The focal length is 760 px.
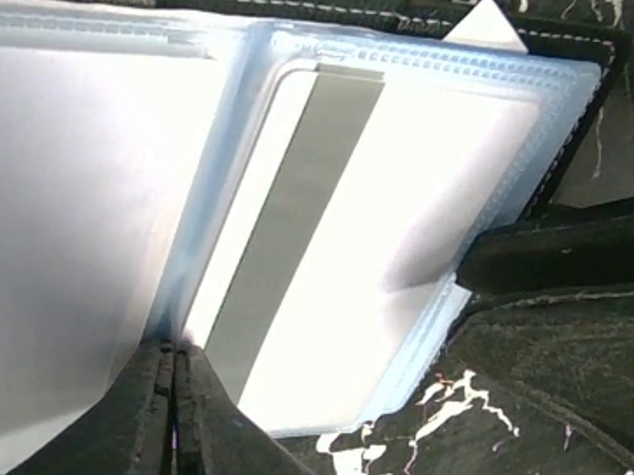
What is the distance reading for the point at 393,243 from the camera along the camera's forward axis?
15.5cm

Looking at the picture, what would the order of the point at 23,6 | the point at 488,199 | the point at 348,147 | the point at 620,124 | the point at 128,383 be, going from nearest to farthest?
the point at 23,6, the point at 128,383, the point at 348,147, the point at 488,199, the point at 620,124

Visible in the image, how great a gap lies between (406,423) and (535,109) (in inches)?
4.16

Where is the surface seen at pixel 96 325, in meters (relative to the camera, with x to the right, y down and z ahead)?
(-0.039, 0.016, 0.129)

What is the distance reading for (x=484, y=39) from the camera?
0.454ft

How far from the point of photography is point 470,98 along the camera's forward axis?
0.462 feet

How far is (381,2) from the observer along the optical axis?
12.6 cm

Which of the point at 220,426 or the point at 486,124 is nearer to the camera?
the point at 220,426

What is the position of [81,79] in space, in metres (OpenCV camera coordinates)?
(-0.032, -0.022, 0.100)

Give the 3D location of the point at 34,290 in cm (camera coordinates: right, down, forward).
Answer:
(-4.6, 0.9, 11.7)

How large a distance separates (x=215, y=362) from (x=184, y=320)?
0.016m

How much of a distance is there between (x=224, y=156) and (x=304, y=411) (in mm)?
81

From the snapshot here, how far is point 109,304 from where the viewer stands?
0.419 feet

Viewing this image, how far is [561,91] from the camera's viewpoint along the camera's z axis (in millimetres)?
154

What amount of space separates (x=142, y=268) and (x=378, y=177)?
0.046 meters

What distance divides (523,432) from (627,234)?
0.132 metres

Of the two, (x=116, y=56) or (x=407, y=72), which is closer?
(x=116, y=56)

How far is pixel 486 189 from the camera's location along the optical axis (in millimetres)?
159

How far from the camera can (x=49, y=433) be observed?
0.458 feet

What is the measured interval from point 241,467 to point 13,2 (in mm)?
64

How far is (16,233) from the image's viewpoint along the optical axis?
10.9 cm

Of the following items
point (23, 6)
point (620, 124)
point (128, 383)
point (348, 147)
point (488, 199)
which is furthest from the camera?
point (620, 124)

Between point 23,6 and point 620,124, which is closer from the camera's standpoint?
point 23,6
